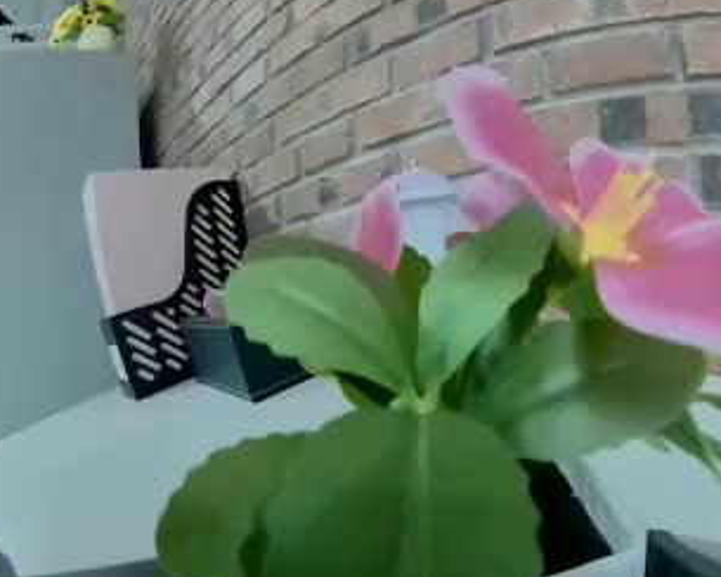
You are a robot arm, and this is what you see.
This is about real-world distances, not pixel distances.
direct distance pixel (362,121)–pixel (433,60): 118 millimetres
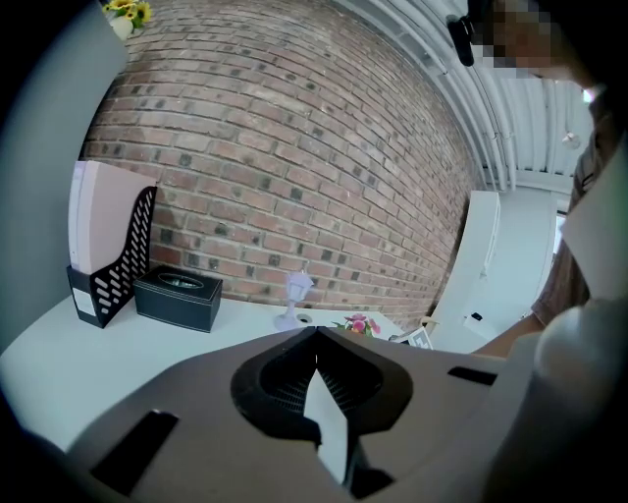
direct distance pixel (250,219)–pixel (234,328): 323 millimetres
